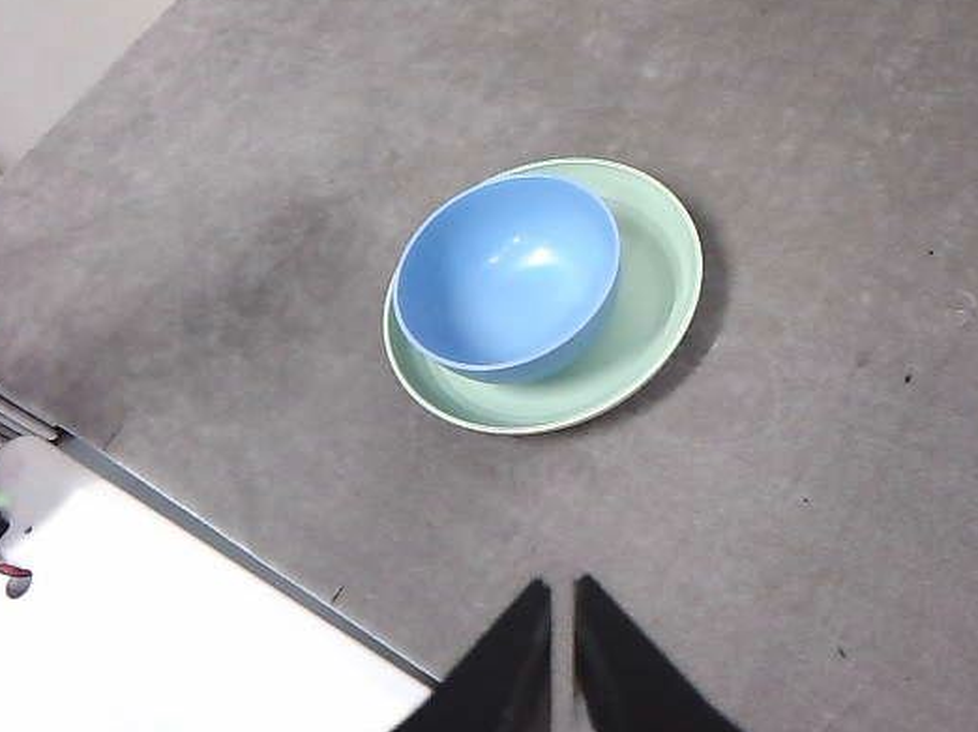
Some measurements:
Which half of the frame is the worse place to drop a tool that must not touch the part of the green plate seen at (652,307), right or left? right
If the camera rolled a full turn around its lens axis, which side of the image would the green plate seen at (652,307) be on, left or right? right
